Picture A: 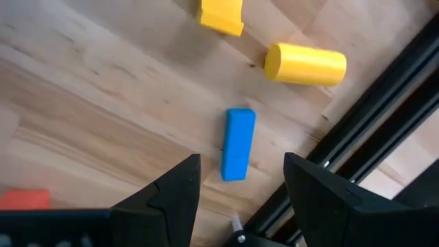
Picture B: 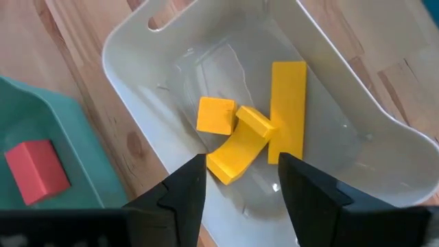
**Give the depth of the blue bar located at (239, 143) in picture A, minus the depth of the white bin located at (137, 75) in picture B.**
0.030 m

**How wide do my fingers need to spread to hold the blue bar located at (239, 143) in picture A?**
0.028 m

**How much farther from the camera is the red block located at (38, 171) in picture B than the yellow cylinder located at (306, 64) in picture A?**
0.052 m

